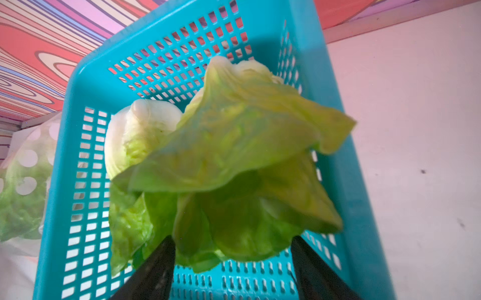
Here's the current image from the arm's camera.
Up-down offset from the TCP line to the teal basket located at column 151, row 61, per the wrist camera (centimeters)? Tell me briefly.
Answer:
That's 8.6 cm up, gripper frame.
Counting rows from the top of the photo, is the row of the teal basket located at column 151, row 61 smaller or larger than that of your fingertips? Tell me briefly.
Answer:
The row number is smaller for the teal basket located at column 151, row 61.
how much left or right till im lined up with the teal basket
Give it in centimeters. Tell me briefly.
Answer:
Roughly 9.7 cm left.
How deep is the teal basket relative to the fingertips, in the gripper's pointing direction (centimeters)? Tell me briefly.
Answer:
The teal basket is 15.6 cm ahead.
